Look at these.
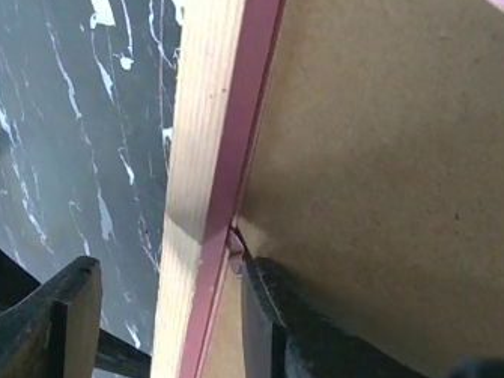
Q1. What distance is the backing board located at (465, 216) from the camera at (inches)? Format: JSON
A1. {"estimate_in": 3.8}

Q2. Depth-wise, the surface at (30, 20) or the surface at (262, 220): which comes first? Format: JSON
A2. {"estimate": "surface at (262, 220)"}

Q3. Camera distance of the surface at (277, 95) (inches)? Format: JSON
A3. {"estimate_in": 4.8}

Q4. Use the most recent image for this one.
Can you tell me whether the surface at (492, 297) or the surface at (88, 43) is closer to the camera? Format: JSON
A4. {"estimate": "surface at (492, 297)"}

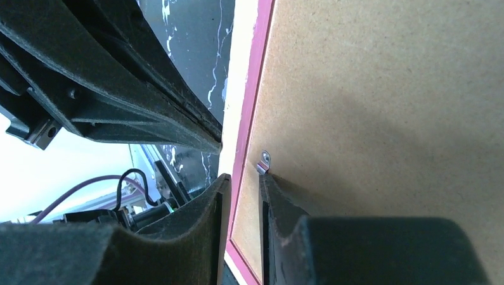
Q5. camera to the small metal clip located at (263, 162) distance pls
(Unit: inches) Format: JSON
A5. {"estimate_in": 5.8}

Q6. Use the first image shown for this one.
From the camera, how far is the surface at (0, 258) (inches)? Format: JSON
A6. {"estimate_in": 8.5}

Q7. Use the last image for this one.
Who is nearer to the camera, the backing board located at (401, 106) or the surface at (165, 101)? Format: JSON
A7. {"estimate": "backing board located at (401, 106)"}

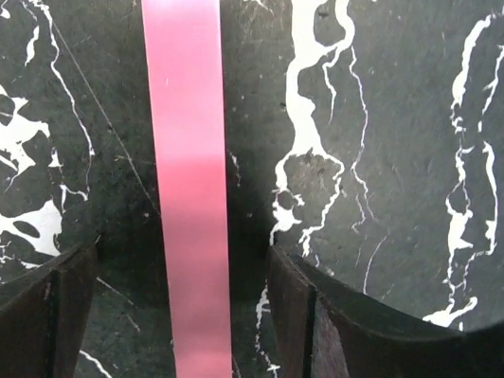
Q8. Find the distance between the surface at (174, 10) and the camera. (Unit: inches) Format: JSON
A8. {"estimate_in": 4.8}

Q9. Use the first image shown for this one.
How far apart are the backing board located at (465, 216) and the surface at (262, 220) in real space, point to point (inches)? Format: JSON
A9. {"estimate_in": 2.2}

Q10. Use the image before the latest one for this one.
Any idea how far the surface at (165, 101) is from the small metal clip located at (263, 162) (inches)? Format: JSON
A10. {"estimate_in": 2.3}

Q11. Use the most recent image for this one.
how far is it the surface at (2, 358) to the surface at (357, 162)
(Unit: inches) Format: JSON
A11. {"estimate_in": 4.7}

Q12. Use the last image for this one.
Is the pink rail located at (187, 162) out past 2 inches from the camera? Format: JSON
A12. {"estimate": true}

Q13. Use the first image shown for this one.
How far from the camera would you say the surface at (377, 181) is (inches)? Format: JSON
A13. {"estimate_in": 4.3}

